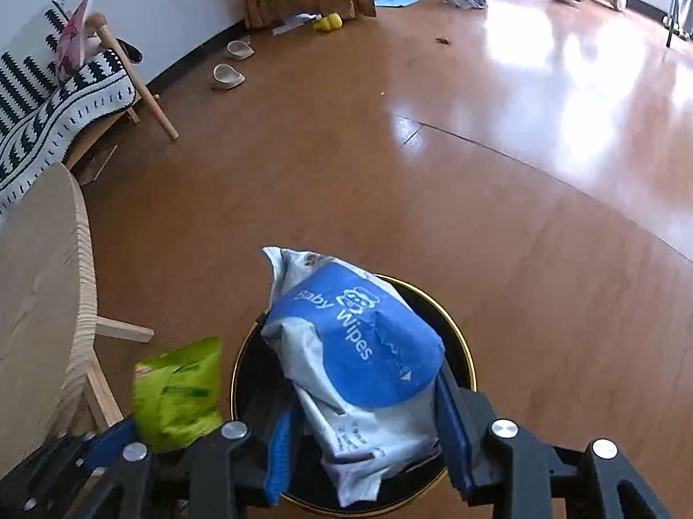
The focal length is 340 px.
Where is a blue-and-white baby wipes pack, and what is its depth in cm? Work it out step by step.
Location: (360, 359)
Opposite edges: (294, 385), (426, 324)
Size in the image = sqrt((426 - 294)^2 + (385 - 324)^2) = 145 px
Physical size ≈ 4.3 cm
Depth = focal length * physical size / size in the image = 340 * 4.3 / 145 = 10.1 cm
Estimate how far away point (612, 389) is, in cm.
46.0
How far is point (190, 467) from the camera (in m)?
0.06
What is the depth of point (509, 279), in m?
0.59
